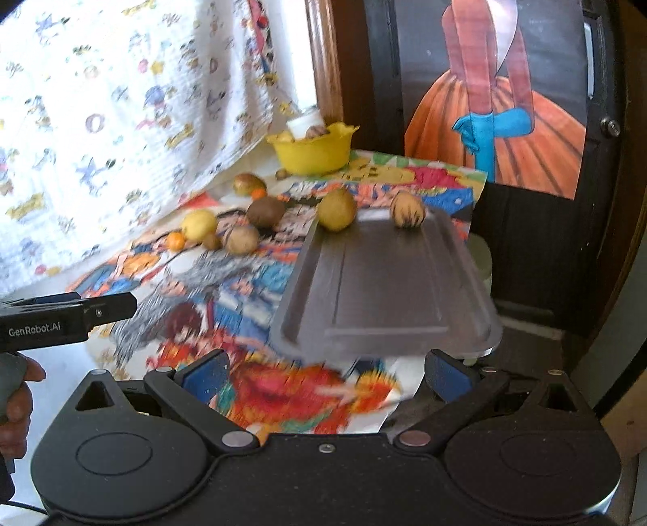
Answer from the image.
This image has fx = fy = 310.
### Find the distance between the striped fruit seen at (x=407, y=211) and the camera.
401 millimetres

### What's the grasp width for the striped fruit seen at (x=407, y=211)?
51 millimetres

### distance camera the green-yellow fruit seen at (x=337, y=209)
423 millimetres

